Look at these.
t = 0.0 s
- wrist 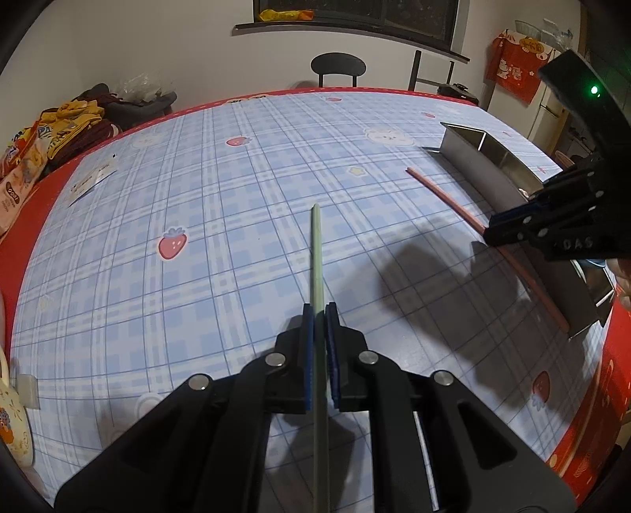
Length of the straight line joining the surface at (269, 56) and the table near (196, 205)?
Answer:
Around 110.6 cm.
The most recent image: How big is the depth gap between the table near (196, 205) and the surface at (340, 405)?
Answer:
Around 12.0 cm.
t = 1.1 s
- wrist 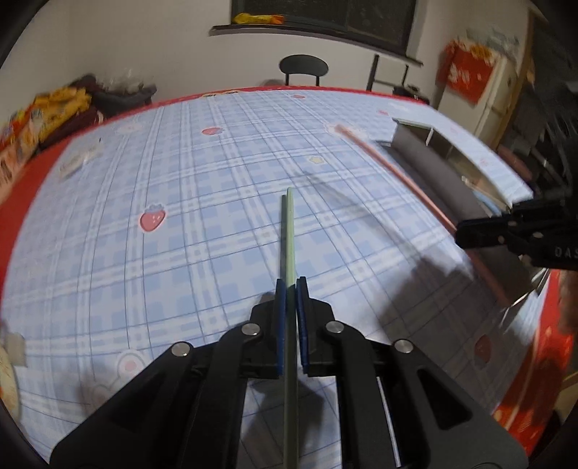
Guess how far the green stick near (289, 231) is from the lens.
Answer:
Around 15.6 cm.
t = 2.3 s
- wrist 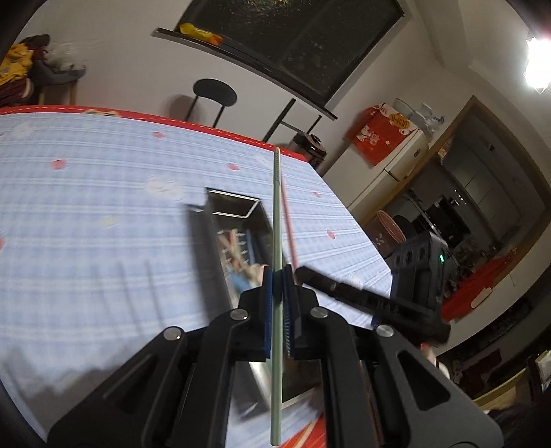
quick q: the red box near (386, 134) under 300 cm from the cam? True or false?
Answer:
True.
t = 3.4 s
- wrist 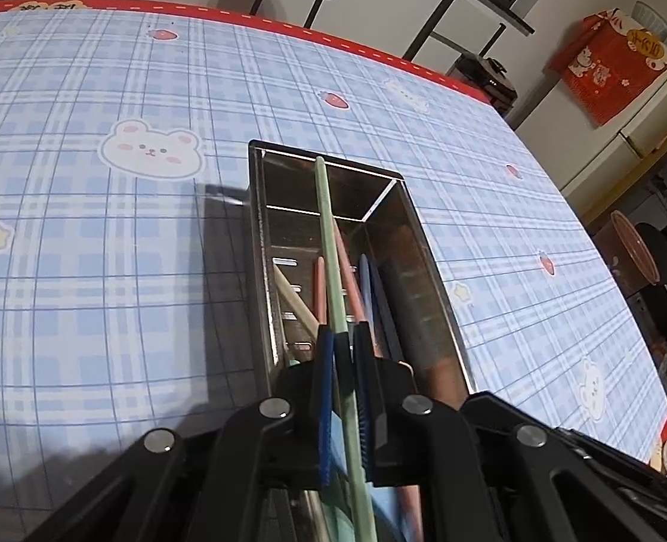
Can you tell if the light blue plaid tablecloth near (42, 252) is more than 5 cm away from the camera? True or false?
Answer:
True.
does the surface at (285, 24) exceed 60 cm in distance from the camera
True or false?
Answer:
False.
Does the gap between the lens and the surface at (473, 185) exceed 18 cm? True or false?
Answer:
True.
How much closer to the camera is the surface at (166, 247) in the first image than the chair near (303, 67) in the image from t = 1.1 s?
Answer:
72.0 cm.
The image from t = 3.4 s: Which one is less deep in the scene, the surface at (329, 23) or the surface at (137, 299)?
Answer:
The surface at (137, 299).
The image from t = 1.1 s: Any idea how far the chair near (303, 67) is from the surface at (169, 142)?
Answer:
Around 96.7 cm.
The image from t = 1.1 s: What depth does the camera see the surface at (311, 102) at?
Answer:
Around 37.7 cm.
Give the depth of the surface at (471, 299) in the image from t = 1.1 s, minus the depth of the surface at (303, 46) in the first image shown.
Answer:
-72.0 cm.
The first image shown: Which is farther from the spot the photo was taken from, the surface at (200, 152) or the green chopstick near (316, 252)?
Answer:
The surface at (200, 152).
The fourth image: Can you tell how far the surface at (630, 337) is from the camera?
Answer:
Around 36.7 cm.
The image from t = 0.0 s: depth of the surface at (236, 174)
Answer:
Around 21.3 cm.
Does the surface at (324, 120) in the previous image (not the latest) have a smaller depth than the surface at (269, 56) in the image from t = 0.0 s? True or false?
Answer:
False.
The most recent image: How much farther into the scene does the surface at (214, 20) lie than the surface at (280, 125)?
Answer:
Around 5.8 cm.
